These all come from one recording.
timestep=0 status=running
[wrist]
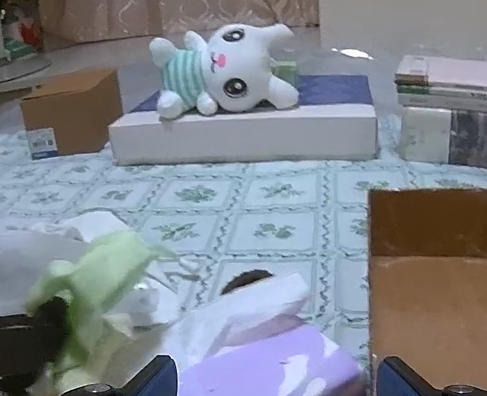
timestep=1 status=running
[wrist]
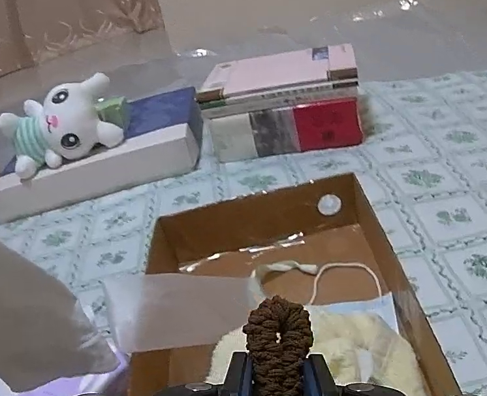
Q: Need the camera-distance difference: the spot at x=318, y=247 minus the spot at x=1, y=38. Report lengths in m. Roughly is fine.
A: -1.61
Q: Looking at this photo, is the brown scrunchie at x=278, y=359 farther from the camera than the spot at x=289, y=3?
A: No
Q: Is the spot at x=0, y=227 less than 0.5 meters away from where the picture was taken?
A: No
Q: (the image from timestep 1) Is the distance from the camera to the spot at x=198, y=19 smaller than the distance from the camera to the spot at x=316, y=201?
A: No
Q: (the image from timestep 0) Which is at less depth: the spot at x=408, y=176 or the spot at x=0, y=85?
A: spot at x=408, y=176
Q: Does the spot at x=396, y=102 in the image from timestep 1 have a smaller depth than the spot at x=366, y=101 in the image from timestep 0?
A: No
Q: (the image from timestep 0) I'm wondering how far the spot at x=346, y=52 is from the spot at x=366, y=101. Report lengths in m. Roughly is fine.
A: 0.71
